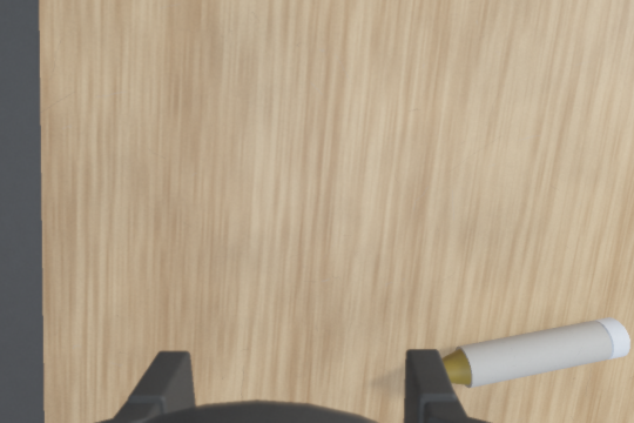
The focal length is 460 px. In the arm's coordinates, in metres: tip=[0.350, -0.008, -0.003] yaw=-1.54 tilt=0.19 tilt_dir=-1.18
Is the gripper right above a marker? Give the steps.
Marker: at (537, 353)
Spot straight below the gripper: (282, 291)
Gap right in the picture ≈ 0.101 m
Gap up in the picture ≈ -0.028 m
Picture right, in the arm's axes = (cos(yaw), sin(yaw)) = (cos(-1.54), sin(-1.54)) = (0.031, -1.000)
Picture up, in the arm's axes = (-sin(yaw), cos(yaw)) = (1.000, 0.031)
Move = gap right * picture right + gap up * picture up = 0.101 * (0.031, -1.000) + (-0.028) * (1.000, 0.031) = (-0.025, -0.102) m
Goal = tip + move = (0.350, -0.008) + (-0.025, -0.102) = (0.325, -0.110) m
Length of the move = sqrt((-0.025)^2 + (-0.102)^2) = 0.105 m
Lined up (within 0.02 m)? 0.105 >= 0.02, so no
